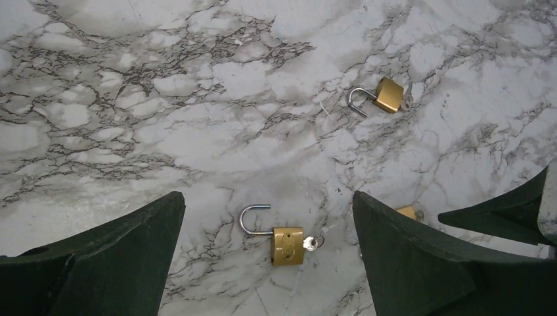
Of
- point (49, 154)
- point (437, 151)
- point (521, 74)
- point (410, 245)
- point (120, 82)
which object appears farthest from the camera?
point (521, 74)

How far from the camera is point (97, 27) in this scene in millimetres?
264

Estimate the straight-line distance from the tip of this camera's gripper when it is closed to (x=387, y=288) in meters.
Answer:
0.071

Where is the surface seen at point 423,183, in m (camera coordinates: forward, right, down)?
(0.361, 0.182, 0.028)

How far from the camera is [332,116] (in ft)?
1.087

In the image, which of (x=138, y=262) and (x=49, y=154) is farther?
(x=49, y=154)

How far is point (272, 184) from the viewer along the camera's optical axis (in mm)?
296

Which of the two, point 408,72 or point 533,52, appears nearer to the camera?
point 408,72

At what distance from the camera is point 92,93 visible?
25.5cm

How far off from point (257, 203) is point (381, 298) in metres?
0.191

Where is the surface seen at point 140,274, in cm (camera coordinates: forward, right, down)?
(10.1, -5.1, 4.1)

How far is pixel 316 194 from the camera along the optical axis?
0.310 metres

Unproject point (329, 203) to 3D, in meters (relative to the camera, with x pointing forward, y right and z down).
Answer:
(0.314, 0.053, 0.047)

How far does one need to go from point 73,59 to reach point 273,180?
21.5 cm

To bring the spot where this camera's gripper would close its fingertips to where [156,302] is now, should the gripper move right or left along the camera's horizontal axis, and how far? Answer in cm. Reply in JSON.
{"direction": "left", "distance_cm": 4.4}

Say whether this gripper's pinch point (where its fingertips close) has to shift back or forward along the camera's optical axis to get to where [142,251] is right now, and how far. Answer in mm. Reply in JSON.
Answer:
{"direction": "back", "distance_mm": 47}

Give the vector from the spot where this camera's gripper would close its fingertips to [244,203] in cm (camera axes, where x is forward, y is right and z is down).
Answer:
(13.5, -2.9, 2.3)

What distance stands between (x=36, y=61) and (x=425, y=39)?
0.452m

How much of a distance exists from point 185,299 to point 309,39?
0.304m

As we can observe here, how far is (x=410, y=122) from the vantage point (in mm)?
368

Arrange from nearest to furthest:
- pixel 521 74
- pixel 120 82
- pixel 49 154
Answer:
1. pixel 49 154
2. pixel 120 82
3. pixel 521 74

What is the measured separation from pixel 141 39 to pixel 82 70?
61mm

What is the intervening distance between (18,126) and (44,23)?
9.5cm

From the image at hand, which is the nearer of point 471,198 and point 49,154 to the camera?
point 49,154

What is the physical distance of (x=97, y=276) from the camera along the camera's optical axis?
0.078 metres

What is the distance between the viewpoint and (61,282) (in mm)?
65

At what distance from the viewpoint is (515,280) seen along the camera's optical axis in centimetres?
4.8
